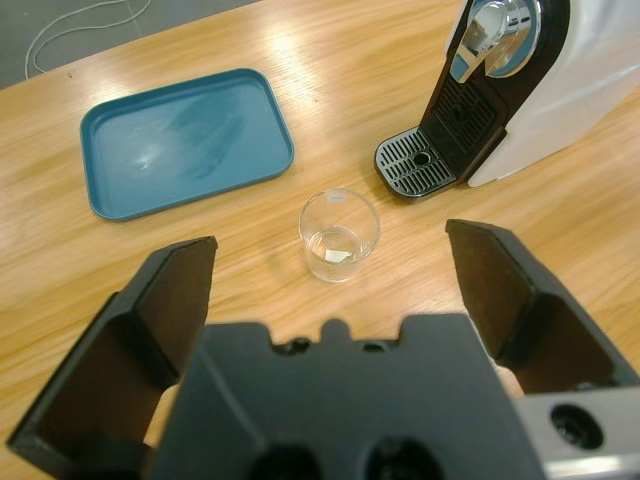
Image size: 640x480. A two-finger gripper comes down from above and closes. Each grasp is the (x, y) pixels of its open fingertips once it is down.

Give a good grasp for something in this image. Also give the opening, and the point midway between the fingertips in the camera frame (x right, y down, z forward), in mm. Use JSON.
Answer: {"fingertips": [[295, 215], [367, 265]], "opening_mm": 86, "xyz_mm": [4, -19, 286]}

